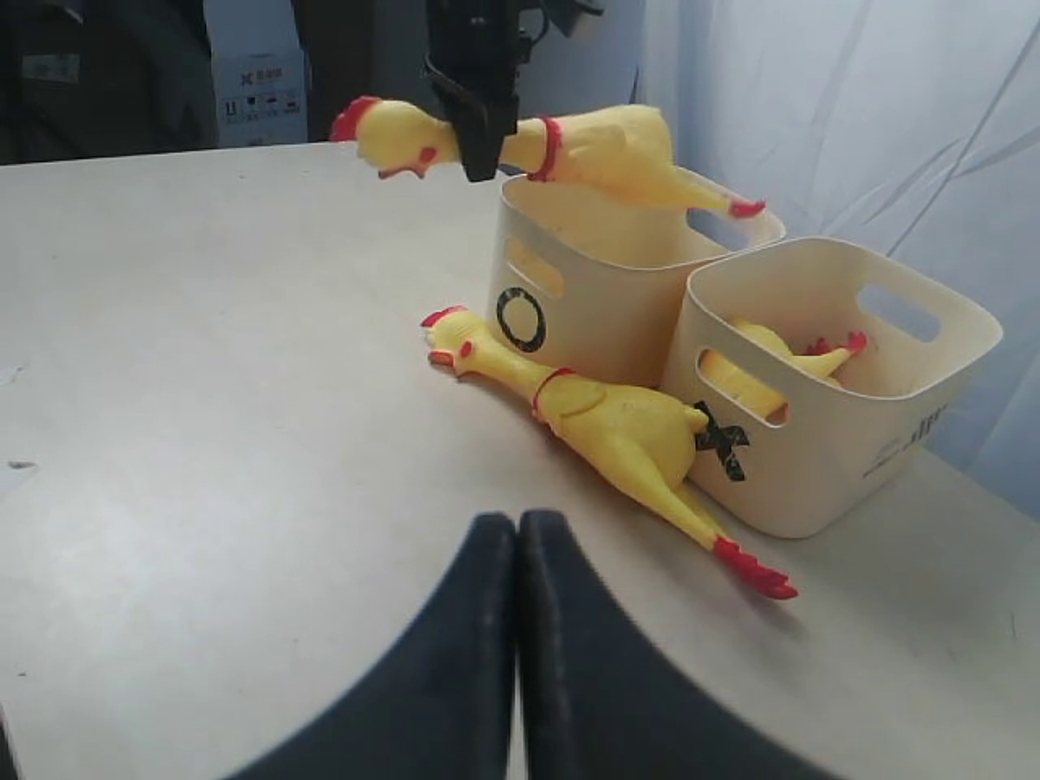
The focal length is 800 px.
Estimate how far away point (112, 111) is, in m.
1.813
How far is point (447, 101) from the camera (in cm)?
51.5
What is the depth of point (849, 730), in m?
0.464
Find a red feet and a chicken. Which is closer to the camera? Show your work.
Red feet: pixel (767, 580), depth ≈ 49.4 cm
Chicken: pixel (634, 434), depth ≈ 54.5 cm
Comparison: 49.4 < 54.5
Closer: red feet
